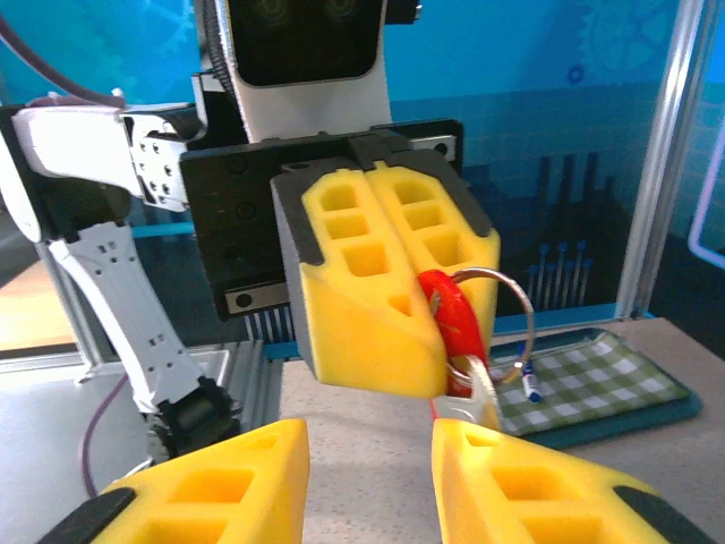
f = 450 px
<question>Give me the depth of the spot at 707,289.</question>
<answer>71.8 cm</answer>
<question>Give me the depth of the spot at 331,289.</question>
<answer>9.5 cm</answer>
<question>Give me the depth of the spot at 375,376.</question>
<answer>10.0 cm</answer>
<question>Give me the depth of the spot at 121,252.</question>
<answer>43.9 cm</answer>
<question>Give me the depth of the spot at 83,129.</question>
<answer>31.9 cm</answer>
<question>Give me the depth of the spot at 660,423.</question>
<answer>58.7 cm</answer>
